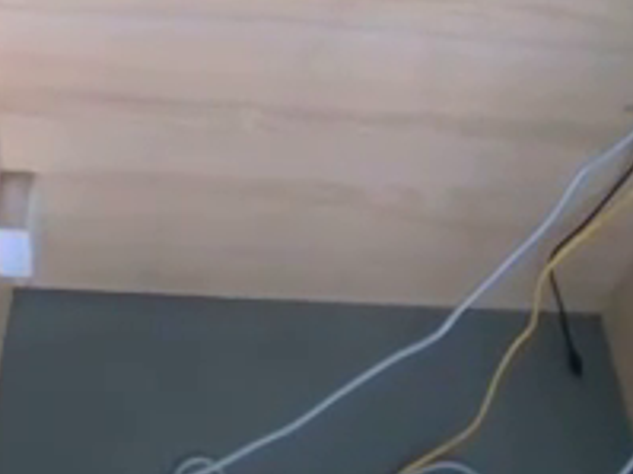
Input: How much more depth does the surface at (135, 380) have than the surface at (84, 81)?
Output: 0.7 ft
Input: Looking at this photo, is the surface at (475, 319) farther from the camera than the surface at (570, 52)? Answer yes or no.
Output: yes
Input: For this image, determine the depth of the surface at (605, 147).
Output: 4.0 ft
Input: I want to know how far the surface at (84, 81) is from the surface at (570, 52).
Output: 1.6 ft
Input: From this vantage point, how far off is the surface at (284, 141)?
Output: 3.9 ft
Input: please estimate depth for the surface at (74, 424)
Output: 4.1 ft
